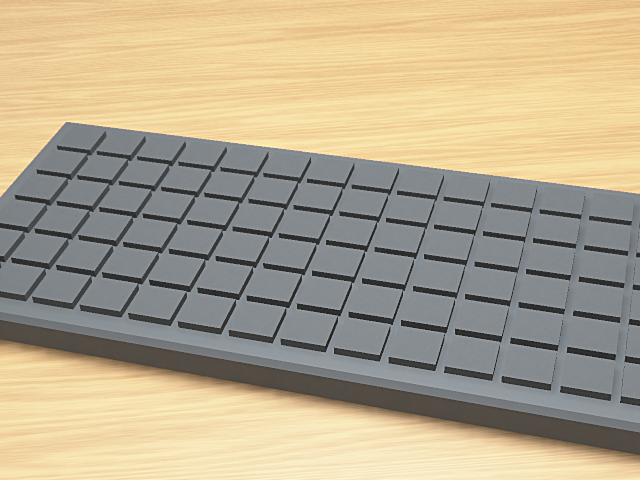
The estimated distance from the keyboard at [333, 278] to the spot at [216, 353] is 55mm.
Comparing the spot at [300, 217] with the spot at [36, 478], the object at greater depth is the spot at [300, 217].
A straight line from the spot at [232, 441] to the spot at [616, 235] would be 165mm long.
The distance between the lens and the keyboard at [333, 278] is 413mm.
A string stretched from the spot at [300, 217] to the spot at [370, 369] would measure 87mm.
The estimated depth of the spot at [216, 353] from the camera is 386mm.
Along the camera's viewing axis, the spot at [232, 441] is 371mm out.
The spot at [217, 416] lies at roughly 380mm from the camera.
